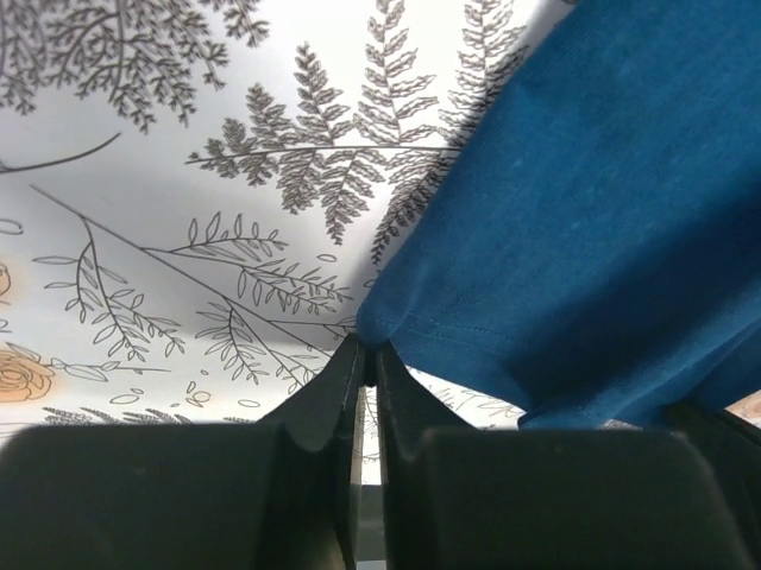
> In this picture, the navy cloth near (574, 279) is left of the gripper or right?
Right
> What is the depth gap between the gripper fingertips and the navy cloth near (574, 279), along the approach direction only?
Roughly 1.6 cm
